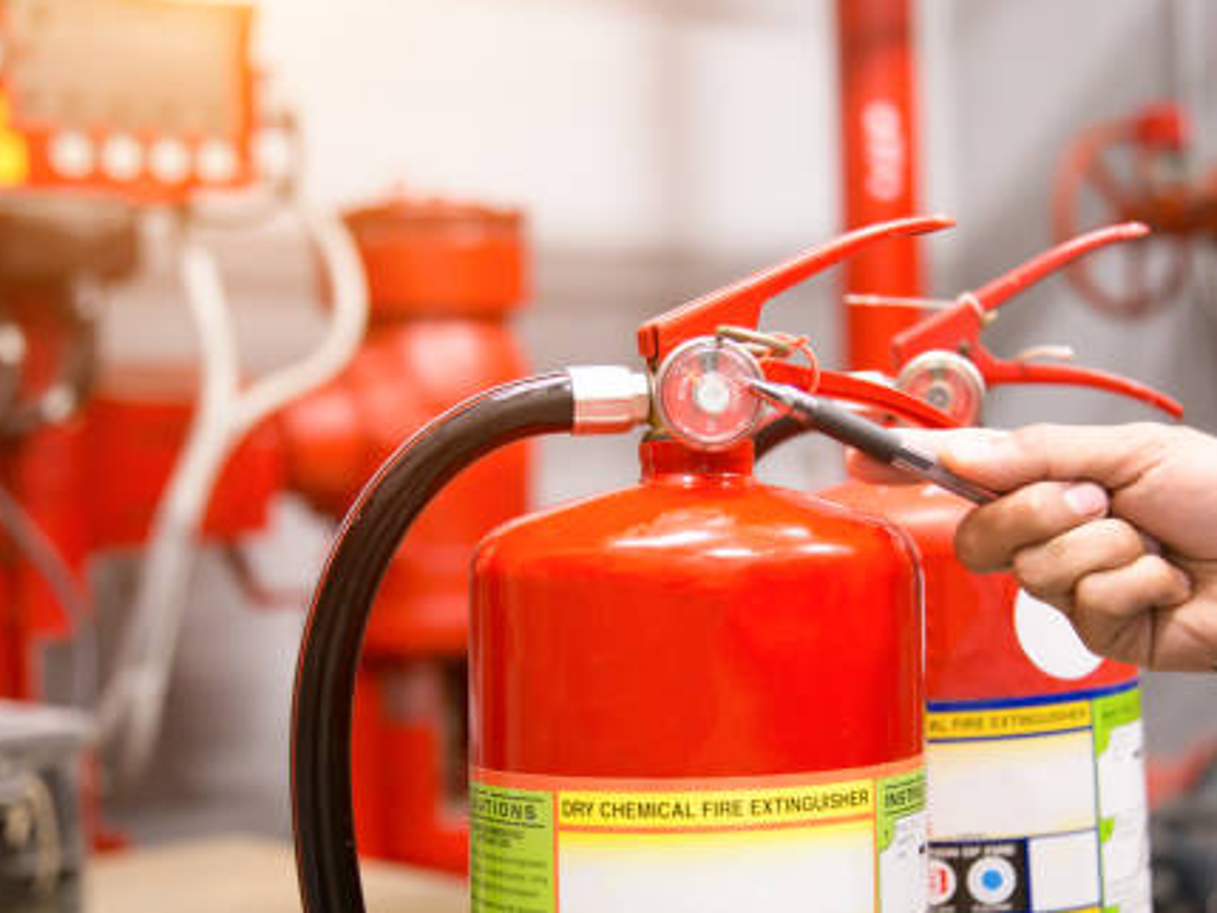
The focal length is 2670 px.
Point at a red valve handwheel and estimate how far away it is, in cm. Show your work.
Location: (1110, 205)
Edge pixels: (1096, 126), (1141, 316)
Size in the image = √((1141 − 1096)² + (316 − 126)²) = 195 px
Physical size ≈ 20.5 cm
Depth = focal length × physical size / size in the image = 2670 × 20.5 / 195 = 280.7 cm
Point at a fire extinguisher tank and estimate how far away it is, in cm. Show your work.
Location: (693, 633)
Edge pixels: (472, 645), (914, 628)
Size in the image = √((914 − 472)² + (645 − 628)²) = 442 px
Physical size ≈ 13.6 cm
Depth = focal length × physical size / size in the image = 2670 × 13.6 / 442 = 82.2 cm
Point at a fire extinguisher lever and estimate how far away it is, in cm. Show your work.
Location: (764, 287)
Edge pixels: (639, 347), (946, 216)
Size in the image = √((946 − 639)² + (347 − 216)²) = 334 px
Physical size ≈ 10.7 cm
Depth = focal length × physical size / size in the image = 2670 × 10.7 / 334 = 85.5 cm
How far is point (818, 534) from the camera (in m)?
0.833
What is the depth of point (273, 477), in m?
1.833
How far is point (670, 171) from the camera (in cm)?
254.9
